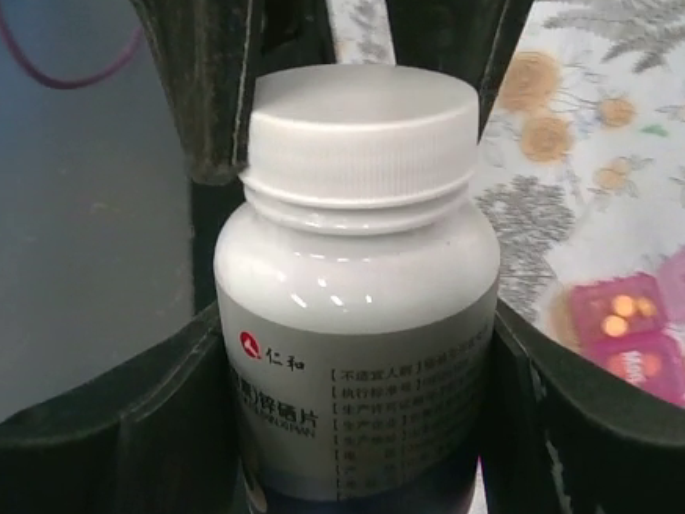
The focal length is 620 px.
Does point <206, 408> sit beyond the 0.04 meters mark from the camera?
Yes.

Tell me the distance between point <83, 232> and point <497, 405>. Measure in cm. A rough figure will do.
~45 centimeters.

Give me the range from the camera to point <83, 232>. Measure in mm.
~494 millimeters.

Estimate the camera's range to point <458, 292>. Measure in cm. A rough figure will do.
~10 centimeters.

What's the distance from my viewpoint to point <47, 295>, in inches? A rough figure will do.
~19 inches.

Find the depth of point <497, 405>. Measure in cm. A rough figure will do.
~11 centimeters.

